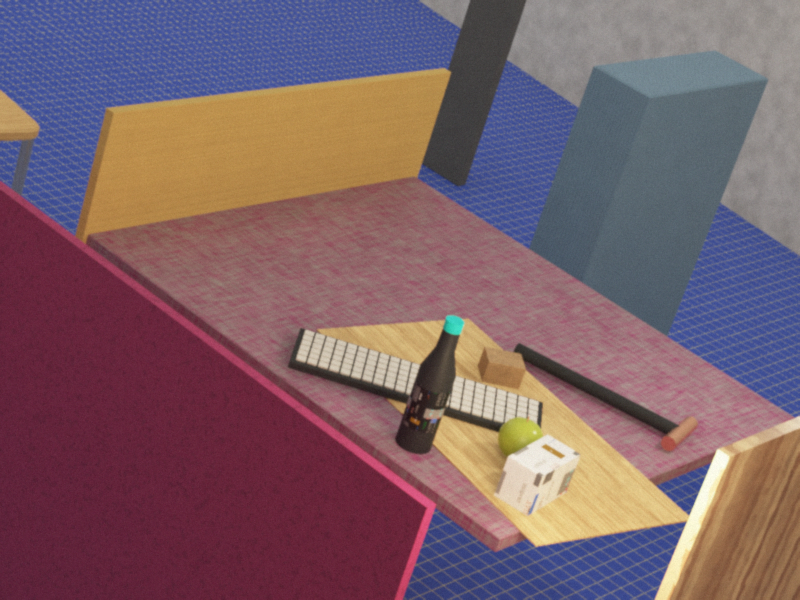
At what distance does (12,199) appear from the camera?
331.6cm

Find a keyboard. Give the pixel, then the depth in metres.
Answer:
[400,379], 3.402 metres

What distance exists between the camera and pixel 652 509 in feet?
10.808

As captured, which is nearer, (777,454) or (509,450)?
(777,454)

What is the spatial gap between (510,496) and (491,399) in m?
0.297

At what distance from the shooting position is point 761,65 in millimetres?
6822

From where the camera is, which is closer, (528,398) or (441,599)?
(528,398)

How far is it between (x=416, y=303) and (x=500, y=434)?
50.2 centimetres

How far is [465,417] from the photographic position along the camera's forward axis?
11.042 feet

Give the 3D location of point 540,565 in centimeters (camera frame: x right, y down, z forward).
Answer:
(31.7, 59.9, 459.6)

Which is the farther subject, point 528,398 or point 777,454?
point 528,398

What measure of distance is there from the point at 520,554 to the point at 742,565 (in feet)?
5.248

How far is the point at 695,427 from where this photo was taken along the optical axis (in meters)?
3.562

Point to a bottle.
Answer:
[430,392]

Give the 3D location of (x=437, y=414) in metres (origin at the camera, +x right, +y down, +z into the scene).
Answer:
(0.059, 0.180, 3.212)

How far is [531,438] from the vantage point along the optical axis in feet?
10.720

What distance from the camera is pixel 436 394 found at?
319.0 cm

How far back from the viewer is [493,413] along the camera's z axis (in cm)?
339.7

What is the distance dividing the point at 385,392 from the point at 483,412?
0.168 metres
